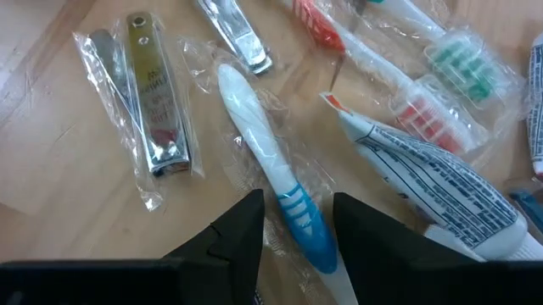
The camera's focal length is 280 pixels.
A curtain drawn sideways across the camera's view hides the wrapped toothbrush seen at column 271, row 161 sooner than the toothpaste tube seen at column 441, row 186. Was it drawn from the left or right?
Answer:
Left
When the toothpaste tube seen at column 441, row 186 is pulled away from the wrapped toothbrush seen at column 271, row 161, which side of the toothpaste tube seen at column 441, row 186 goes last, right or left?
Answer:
Left
